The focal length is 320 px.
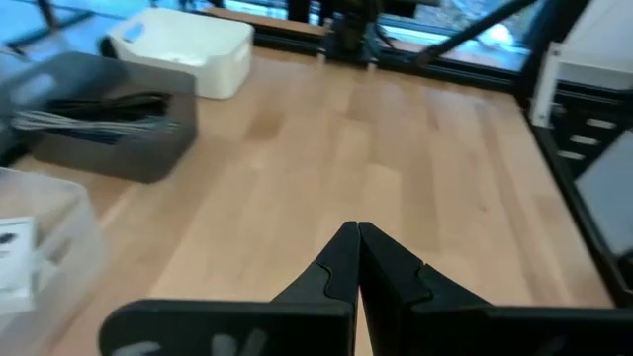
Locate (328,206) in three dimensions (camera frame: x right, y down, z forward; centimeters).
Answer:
(1.2, 3.0, 39.6)

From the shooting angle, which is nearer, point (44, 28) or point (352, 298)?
point (352, 298)

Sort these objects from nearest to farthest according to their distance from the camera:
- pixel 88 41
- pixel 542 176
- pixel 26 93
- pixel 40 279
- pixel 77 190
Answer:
pixel 40 279, pixel 77 190, pixel 26 93, pixel 542 176, pixel 88 41

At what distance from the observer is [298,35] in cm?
71.4

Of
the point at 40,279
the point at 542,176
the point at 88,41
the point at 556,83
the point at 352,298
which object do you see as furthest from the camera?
the point at 88,41

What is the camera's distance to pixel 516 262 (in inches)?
14.53

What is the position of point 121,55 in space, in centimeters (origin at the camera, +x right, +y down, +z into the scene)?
(-31.3, -19.9, 50.1)

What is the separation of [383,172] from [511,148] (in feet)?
0.81

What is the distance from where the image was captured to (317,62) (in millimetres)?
666

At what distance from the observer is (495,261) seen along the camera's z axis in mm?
367

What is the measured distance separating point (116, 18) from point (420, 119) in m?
3.22

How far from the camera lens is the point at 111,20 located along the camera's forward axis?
2.74m

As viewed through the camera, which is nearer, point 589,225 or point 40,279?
point 40,279

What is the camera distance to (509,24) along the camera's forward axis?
601 millimetres

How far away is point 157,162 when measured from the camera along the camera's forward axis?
1.207 feet

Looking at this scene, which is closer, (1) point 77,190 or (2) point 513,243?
(1) point 77,190

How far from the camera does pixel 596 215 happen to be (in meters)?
0.43

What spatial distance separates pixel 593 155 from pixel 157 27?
947mm

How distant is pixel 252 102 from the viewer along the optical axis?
21.23 inches

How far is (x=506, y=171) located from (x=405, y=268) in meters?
0.49

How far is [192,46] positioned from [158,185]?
329 millimetres

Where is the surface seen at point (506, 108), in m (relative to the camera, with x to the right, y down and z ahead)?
(0.369, -0.145, 0.626)

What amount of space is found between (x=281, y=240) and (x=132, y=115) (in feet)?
0.88
